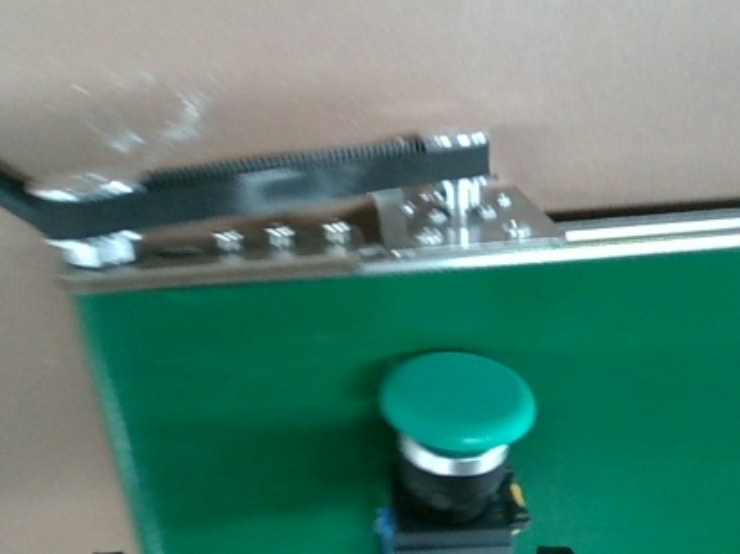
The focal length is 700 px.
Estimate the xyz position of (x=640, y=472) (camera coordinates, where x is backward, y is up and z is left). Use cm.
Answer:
(-21.0, -6.0, -8.3)

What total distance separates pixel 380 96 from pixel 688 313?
119mm

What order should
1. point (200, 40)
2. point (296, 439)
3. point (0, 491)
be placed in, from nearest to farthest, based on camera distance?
point (296, 439)
point (200, 40)
point (0, 491)

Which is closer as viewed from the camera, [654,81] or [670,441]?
[670,441]

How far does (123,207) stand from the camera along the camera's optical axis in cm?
17.9

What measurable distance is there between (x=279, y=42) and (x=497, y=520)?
16.2 cm

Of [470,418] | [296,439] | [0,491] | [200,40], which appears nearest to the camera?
[470,418]

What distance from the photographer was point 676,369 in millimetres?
199

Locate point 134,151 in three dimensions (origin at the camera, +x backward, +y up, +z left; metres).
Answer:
(-0.239, 0.042, 0.080)

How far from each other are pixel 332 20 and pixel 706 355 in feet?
0.506

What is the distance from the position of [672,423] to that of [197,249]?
14.7 centimetres

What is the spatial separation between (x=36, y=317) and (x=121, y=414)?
8.1 centimetres

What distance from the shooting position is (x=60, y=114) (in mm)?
233

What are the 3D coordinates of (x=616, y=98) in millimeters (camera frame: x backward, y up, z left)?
(-240, 61, -85)

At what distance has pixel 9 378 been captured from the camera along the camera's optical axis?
0.266 m

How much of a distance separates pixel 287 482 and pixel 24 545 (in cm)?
15.9

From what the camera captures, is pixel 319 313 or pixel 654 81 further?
pixel 654 81

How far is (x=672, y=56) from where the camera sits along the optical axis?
0.236 metres

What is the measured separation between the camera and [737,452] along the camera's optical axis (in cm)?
20.9

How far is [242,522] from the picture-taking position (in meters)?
0.212

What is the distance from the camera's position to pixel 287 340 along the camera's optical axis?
0.628 ft

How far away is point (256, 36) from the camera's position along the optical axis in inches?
8.97
